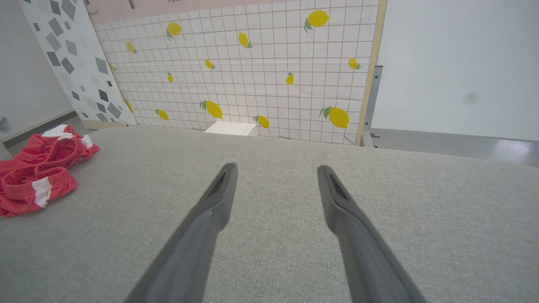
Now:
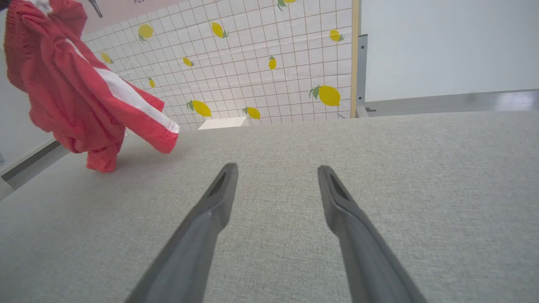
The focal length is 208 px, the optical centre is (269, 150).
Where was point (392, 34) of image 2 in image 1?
[406, 69]
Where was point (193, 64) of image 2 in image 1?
[213, 67]
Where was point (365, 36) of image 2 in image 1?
[380, 67]
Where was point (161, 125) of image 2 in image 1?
moved
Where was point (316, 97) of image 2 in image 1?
[325, 116]
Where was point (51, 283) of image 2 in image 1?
[76, 261]
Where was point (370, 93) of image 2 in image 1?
[376, 120]
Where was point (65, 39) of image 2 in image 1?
moved
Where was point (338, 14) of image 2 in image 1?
[359, 44]
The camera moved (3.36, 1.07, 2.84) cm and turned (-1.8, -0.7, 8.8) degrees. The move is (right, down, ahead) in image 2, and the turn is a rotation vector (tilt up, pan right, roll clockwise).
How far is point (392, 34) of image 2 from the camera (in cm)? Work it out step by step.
In image 1: (406, 69)
Lens distortion: small
With the camera's turn undone = (406, 69) rotated by (1.8, 0.7, -8.8) degrees = (397, 40)
Disparity in y = 40 − 34 = 6 px, too small to triangulate
Depth ≈ 79.5 cm
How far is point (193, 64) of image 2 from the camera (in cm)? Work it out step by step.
In image 1: (213, 67)
Lens distortion: small
With the camera's turn undone = (213, 67) rotated by (1.8, 0.7, -8.8) degrees = (202, 69)
Disparity in x = 202 − 193 = 9 px, too small to triangulate
Depth ≈ 86.2 cm
